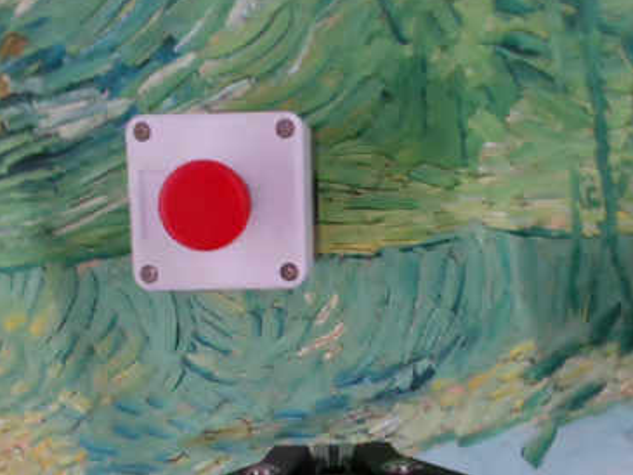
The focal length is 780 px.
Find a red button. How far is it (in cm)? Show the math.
Position in the image: (203, 191)
Edges: (160, 205), (250, 205)
Span in the image = 250 − 160 = 90 px
True span ≈ 3.4 cm
Depth = focal length × true span ÷ span in the image = 780 × 3.4 ÷ 90 = 29.5 cm
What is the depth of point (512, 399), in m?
0.387
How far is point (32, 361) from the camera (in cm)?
40.5
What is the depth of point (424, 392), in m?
0.391
